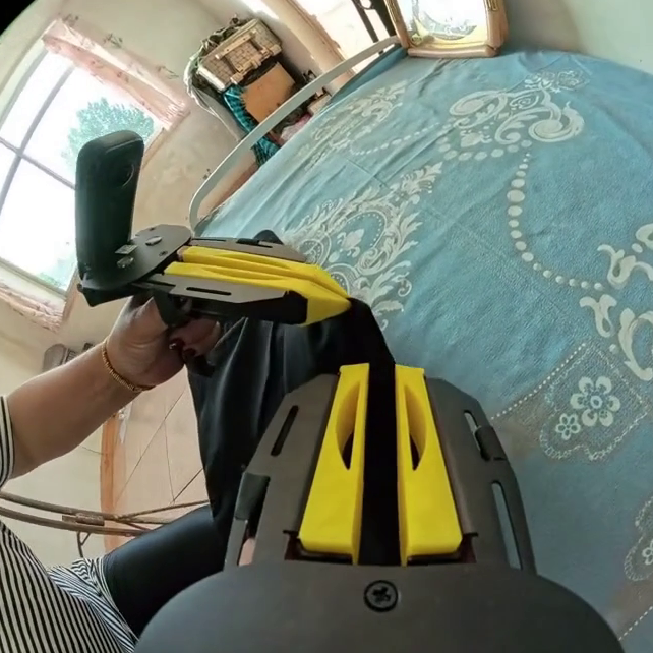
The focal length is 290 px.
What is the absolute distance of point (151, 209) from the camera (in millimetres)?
3012

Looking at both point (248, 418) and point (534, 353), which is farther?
point (248, 418)

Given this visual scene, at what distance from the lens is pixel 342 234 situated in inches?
19.29

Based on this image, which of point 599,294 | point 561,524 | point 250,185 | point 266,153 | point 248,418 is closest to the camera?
point 561,524

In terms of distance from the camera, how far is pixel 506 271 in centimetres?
27.5

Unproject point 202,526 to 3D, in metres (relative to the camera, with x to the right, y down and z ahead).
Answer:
(-0.224, 0.315, 0.383)

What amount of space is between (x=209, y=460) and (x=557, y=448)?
469 mm

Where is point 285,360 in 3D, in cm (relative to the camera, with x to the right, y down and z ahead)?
(-5.7, 4.5, 39.2)

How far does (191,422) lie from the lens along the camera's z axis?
198.7 centimetres

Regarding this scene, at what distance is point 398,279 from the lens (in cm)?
36.8

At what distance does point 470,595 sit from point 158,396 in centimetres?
322.8

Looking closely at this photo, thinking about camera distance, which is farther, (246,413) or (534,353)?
(246,413)

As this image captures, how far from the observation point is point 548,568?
127 millimetres

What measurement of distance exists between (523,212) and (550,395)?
0.233 metres

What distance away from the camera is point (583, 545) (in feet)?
0.387

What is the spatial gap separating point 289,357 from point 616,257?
16.24 inches

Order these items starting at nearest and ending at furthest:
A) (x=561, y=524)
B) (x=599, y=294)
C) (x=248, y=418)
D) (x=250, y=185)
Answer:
1. (x=561, y=524)
2. (x=599, y=294)
3. (x=248, y=418)
4. (x=250, y=185)

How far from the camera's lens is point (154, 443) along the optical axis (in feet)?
7.847

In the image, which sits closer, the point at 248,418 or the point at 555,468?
the point at 555,468

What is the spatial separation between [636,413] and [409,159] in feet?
1.713

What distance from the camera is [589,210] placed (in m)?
0.232

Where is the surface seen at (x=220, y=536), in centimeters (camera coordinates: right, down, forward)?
(-18.4, 31.4, 35.9)

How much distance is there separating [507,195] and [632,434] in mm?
323
